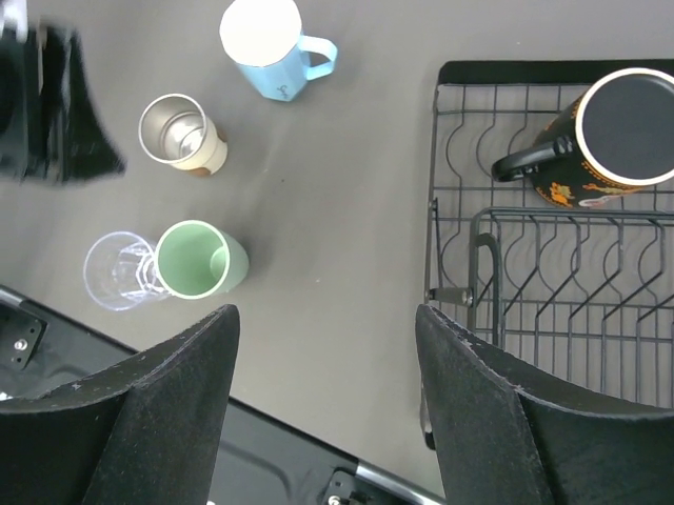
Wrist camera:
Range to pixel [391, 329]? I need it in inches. 19.2 inches
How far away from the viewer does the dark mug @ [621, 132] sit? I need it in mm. 348 millimeters
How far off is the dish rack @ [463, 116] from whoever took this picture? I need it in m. 0.481 meters
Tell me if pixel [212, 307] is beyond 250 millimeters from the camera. yes
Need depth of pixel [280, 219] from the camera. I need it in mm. 511 millimeters
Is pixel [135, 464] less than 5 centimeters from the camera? no
